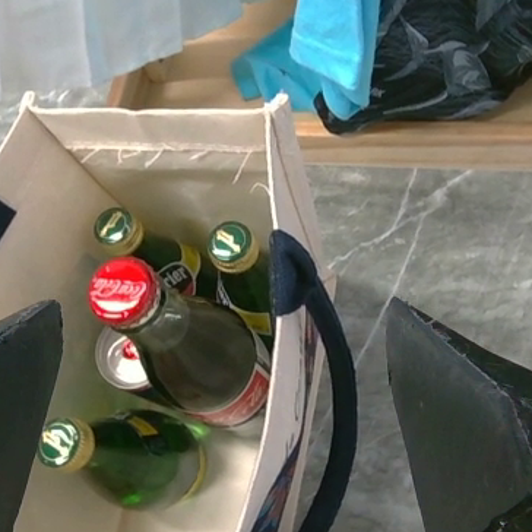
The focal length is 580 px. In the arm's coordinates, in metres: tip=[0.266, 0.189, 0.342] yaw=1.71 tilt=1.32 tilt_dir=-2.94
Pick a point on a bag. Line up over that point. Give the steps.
Bag: pixel (16, 247)
Where the gripper would land: (281, 381)
Error right in the picture: about -0.151 m
Error up in the picture: about 0.084 m
Picture right, in the arm's axes = (cos(yaw), sin(yaw)) = (cos(1.71), sin(1.71)) = (-0.139, 0.990)
Picture up, in the arm's axes = (-sin(yaw), cos(yaw)) = (-0.990, -0.139)
Move = error right * picture right + error up * picture up = -0.151 * (-0.139, 0.990) + 0.084 * (-0.990, -0.139) = (-0.062, -0.161) m
New position = tip + move = (0.266, 0.189) + (-0.062, -0.161) = (0.204, 0.028) m
Length of the move = sqrt((-0.062)^2 + (-0.161)^2) = 0.173 m
Lined up before the move (within 0.02 m)? 0.173 >= 0.02, so no
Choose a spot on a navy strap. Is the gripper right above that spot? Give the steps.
Navy strap: pixel (298, 288)
Where the gripper would land: (281, 381)
Error right in the picture: about 0.008 m
Error up in the picture: about 0.036 m
Picture right, in the arm's axes = (cos(yaw), sin(yaw)) = (cos(1.71), sin(1.71)) = (-0.139, 0.990)
Picture up, in the arm's axes = (-sin(yaw), cos(yaw)) = (-0.990, -0.139)
Move = error right * picture right + error up * picture up = 0.008 * (-0.139, 0.990) + 0.036 * (-0.990, -0.139) = (-0.037, 0.003) m
New position = tip + move = (0.266, 0.189) + (-0.037, 0.003) = (0.229, 0.192) m
Length of the move = sqrt((-0.037)^2 + 0.003^2) = 0.037 m
Lined up (within 0.02 m)? 0.037 >= 0.02, so no
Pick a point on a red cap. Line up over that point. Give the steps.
Red cap: pixel (123, 285)
Where the gripper would land: (281, 381)
Error right in the picture: about -0.053 m
Error up in the picture: about 0.031 m
Picture right, in the arm's axes = (cos(yaw), sin(yaw)) = (cos(1.71), sin(1.71)) = (-0.139, 0.990)
Picture up, in the arm's axes = (-sin(yaw), cos(yaw)) = (-0.990, -0.139)
Move = error right * picture right + error up * picture up = -0.053 * (-0.139, 0.990) + 0.031 * (-0.990, -0.139) = (-0.023, -0.057) m
New position = tip + move = (0.266, 0.189) + (-0.023, -0.057) = (0.243, 0.132) m
Length of the move = sqrt((-0.023)^2 + (-0.057)^2) = 0.061 m
Lined up before the move (within 0.02 m)? 0.061 >= 0.02, so no
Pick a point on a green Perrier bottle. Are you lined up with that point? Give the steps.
Green Perrier bottle: pixel (139, 456)
Where the gripper would land: (281, 381)
Error right in the picture: about -0.113 m
Error up in the picture: about -0.016 m
Picture right, in the arm's axes = (cos(yaw), sin(yaw)) = (cos(1.71), sin(1.71)) = (-0.139, 0.990)
Picture up, in the arm's axes = (-sin(yaw), cos(yaw)) = (-0.990, -0.139)
Move = error right * picture right + error up * picture up = -0.113 * (-0.139, 0.990) + (-0.016) * (-0.990, -0.139) = (0.032, -0.110) m
New position = tip + move = (0.266, 0.189) + (0.032, -0.110) = (0.298, 0.079) m
Length of the move = sqrt(0.032^2 + (-0.110)^2) = 0.115 m
Lined up (within 0.02 m)? 0.115 >= 0.02, so no
